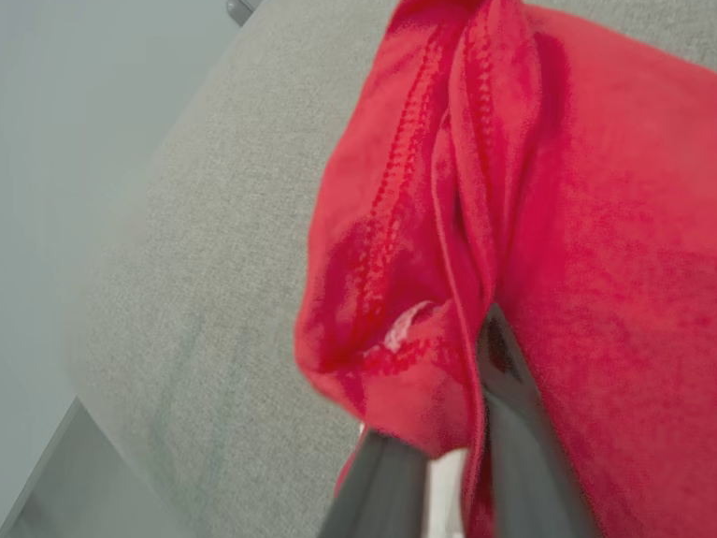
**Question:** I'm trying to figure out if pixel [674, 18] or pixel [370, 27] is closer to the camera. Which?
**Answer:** pixel [674, 18]

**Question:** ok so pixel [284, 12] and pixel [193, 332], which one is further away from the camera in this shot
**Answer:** pixel [284, 12]

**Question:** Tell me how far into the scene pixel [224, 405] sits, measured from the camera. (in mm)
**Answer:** 240 millimeters

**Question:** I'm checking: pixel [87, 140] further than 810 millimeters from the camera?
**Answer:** yes

